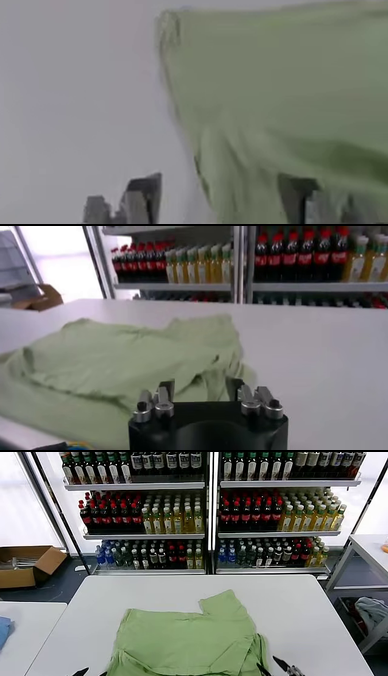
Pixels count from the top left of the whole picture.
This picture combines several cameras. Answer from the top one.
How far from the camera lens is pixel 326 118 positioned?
1.221 feet

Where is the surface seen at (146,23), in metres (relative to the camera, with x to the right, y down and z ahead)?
(-0.053, -0.099, 0.493)

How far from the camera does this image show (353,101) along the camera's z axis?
0.388 metres

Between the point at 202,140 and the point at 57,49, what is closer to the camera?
the point at 202,140

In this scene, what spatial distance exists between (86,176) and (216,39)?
0.204m

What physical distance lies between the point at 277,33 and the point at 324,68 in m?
0.075

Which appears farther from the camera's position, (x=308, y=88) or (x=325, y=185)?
(x=308, y=88)

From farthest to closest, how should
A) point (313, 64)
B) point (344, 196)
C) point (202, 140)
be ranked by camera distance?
1. point (313, 64)
2. point (202, 140)
3. point (344, 196)

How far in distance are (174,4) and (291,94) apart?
20.1 cm

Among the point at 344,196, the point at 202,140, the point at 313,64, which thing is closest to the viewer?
the point at 344,196

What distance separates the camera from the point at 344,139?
35.2 centimetres

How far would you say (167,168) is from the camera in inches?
13.62

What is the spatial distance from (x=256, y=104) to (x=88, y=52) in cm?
18.5

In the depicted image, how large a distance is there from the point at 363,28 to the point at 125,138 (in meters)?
0.286

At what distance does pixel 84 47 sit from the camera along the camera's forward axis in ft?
1.511

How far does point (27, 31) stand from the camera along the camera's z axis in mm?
485

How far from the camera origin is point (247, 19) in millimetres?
493

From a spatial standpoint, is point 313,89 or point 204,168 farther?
point 313,89

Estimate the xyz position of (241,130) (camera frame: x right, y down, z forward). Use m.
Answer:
(0.039, 0.014, 0.367)

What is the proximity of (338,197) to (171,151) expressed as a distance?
0.130 metres

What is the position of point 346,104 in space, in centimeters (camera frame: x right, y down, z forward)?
(13.3, -0.7, 38.5)

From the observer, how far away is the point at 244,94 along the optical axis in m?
0.400

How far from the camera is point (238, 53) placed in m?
0.449
